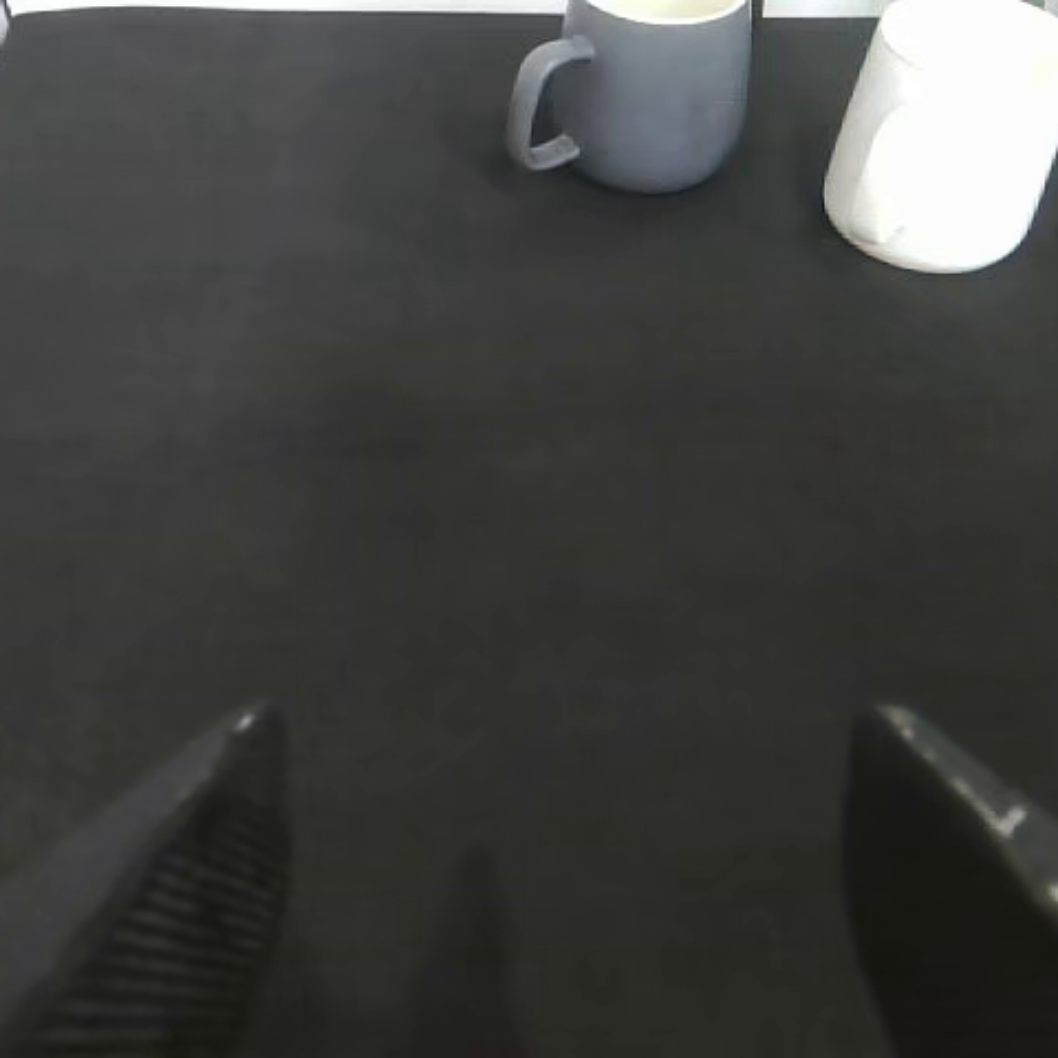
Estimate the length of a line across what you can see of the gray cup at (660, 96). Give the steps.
True span ≈ 10.4 cm
Edge pixels: (512, 96), (746, 96)
Apparent span = 746 − 512 = 234 px
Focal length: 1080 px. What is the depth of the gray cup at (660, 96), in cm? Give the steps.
Distance = focal length × true span ÷ apparent span = 1080 × 10.4 ÷ 234 = 48.0 cm
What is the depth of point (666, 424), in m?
0.40
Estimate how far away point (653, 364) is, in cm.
42.4
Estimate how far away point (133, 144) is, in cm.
52.3
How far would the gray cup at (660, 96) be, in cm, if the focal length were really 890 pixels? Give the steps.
Distance = focal length × true span ÷ apparent span = 890 × 10.4 ÷ 234 = 39.6 cm
